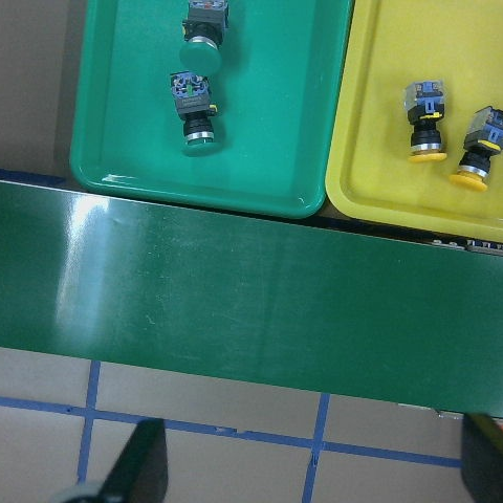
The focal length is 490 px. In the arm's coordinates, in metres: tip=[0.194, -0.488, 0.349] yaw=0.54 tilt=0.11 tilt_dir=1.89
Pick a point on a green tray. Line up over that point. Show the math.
Green tray: at (276, 86)
Spot straight below the gripper: (282, 313)
Offset right in the image ~ 0.002 m
Offset up in the image ~ 0.225 m
Image right, in the arm's axes = (cos(yaw), sin(yaw)) = (cos(0.54), sin(0.54)) = (0.858, 0.514)
Image up, in the arm's axes = (-sin(yaw), cos(yaw)) = (-0.514, 0.858)
Move = offset right * image right + offset up * image up = 0.002 * (0.858, 0.514) + 0.225 * (-0.514, 0.858) = (-0.114, 0.194) m
Goal = tip + move = (0.194, -0.488) + (-0.114, 0.194) = (0.080, -0.294) m
Length of the move = sqrt((-0.114)**2 + 0.194**2) = 0.225 m
Already lined up (within 0.02 m)? 0.225 >= 0.02, so no
